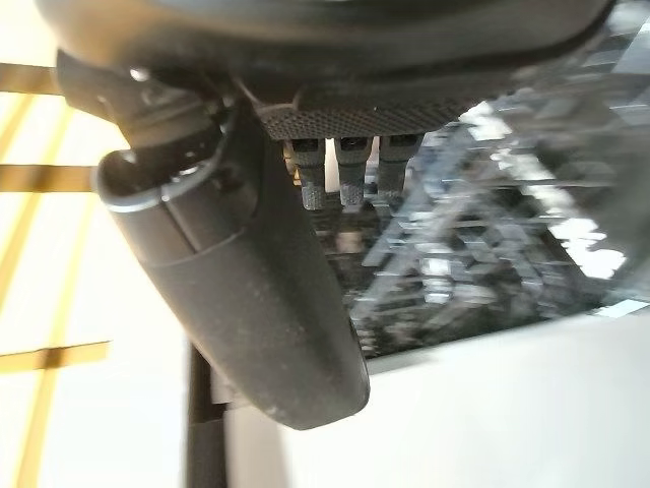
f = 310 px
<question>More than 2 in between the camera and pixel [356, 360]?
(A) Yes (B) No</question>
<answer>(A)</answer>
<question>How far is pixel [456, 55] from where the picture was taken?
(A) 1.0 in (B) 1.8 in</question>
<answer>(B)</answer>
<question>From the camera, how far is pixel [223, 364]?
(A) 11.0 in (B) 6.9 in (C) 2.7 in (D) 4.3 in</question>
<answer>(C)</answer>
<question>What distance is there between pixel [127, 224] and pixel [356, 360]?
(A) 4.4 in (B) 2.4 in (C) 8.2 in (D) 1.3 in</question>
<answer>(B)</answer>
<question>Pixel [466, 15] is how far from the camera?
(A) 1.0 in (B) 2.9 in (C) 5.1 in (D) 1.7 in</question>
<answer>(D)</answer>
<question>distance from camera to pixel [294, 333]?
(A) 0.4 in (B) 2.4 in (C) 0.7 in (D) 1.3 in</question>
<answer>(B)</answer>
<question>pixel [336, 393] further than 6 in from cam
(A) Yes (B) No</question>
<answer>(B)</answer>
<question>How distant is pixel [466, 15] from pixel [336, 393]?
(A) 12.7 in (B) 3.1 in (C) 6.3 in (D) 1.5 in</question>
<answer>(B)</answer>
